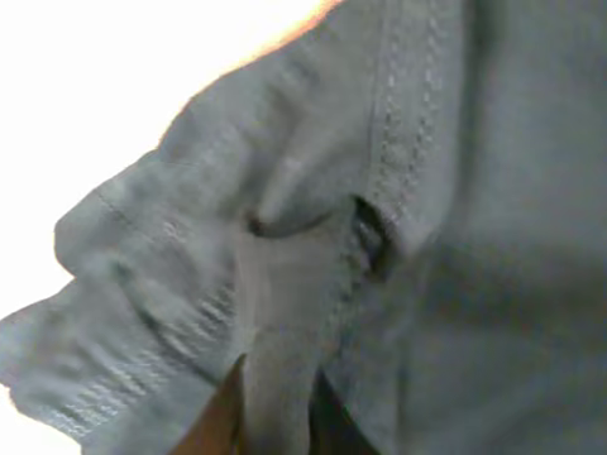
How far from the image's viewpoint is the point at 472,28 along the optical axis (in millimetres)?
137

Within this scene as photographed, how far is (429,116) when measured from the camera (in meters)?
0.142

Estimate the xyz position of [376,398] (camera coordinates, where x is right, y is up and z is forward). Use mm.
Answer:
(28, -66, 159)

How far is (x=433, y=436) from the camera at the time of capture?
16.0 cm

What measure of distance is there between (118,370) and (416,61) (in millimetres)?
171

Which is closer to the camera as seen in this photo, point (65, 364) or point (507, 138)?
point (507, 138)

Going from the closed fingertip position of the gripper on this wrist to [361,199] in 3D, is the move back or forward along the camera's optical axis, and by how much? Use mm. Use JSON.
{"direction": "forward", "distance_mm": 55}

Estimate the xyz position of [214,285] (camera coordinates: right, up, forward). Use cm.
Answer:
(-3.6, -2.3, 16.2)

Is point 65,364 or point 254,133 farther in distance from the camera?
point 65,364

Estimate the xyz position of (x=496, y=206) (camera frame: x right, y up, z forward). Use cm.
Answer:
(6.5, 0.7, 14.2)

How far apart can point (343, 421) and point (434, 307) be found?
97mm

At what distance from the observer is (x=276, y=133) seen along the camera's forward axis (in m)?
0.152

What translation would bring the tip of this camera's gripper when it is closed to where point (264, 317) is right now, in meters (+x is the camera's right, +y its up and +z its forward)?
(-0.009, -0.001, 0.062)

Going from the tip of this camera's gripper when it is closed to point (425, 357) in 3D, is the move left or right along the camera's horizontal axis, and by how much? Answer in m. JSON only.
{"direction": "right", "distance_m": 0.052}

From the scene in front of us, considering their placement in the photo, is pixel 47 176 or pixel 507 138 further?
pixel 47 176

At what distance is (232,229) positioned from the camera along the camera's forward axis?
159 millimetres

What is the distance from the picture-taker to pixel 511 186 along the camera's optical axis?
14.2 cm

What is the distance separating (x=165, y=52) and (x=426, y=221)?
0.120 m

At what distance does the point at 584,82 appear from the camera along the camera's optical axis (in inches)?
5.32

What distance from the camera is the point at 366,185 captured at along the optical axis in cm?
14.9

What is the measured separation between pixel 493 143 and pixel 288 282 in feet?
0.283

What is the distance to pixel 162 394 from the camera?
172mm

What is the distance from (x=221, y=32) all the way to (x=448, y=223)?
0.359ft

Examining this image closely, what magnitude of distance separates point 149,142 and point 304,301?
3.51 inches

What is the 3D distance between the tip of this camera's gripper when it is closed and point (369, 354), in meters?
0.071
